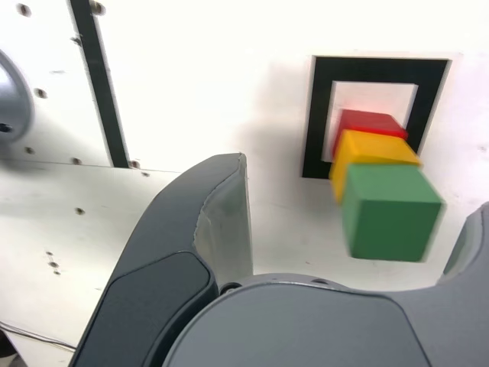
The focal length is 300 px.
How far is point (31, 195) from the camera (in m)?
0.34
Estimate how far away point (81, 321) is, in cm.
46.4
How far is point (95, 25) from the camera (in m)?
0.24
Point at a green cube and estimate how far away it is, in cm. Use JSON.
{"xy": [391, 204], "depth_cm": 15.0}
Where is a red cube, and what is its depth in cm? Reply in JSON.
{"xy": [364, 121], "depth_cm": 22.2}
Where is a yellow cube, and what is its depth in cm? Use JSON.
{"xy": [361, 147], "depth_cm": 18.7}
